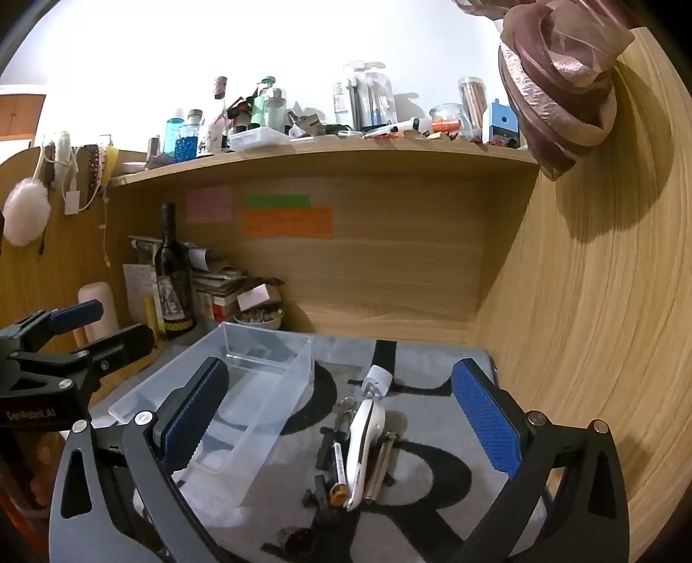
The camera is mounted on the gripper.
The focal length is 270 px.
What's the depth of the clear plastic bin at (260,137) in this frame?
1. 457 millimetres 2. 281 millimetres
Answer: 2
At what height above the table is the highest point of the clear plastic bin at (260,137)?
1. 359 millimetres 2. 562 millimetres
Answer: 1
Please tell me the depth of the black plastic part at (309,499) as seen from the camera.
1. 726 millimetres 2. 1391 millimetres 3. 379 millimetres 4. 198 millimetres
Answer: 4
